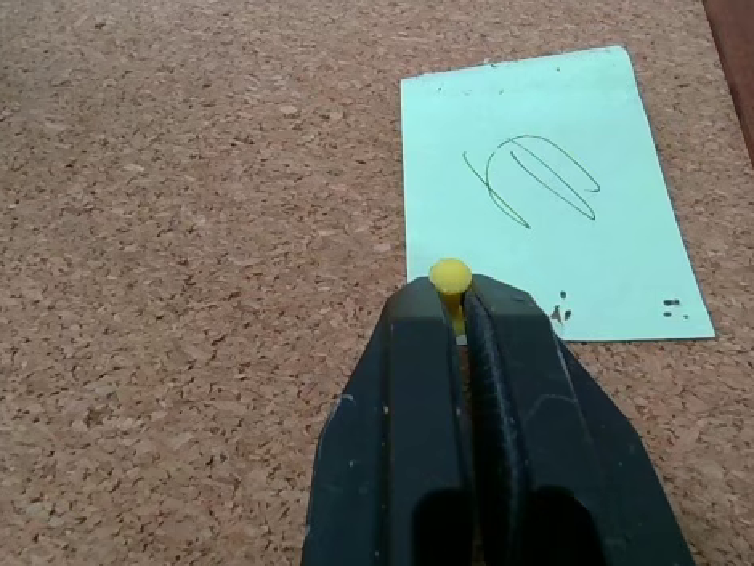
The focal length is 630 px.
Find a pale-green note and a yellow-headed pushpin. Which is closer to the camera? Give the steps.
Pale-green note: at (547, 193), depth ≈ 12.2 cm
Yellow-headed pushpin: at (451, 278), depth ≈ 9.6 cm
Compare the depths: 9.6 < 12.2
Closer to the camera: yellow-headed pushpin
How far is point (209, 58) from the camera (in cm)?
15.5
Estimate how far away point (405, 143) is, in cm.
13.3
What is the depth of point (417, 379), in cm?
7.1
